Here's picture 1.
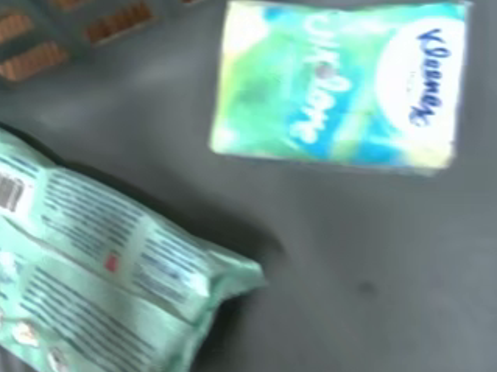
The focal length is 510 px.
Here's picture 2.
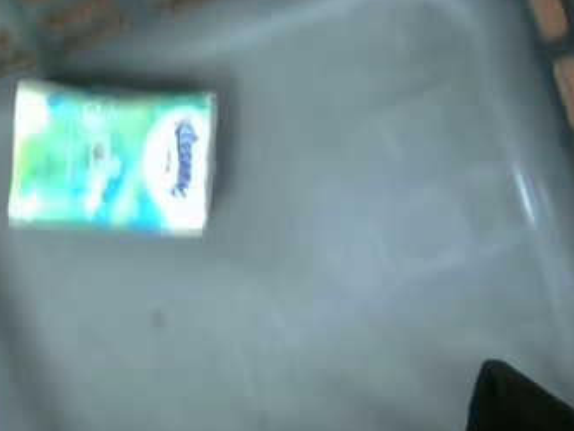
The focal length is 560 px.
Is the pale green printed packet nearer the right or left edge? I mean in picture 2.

left

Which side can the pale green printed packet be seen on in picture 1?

right

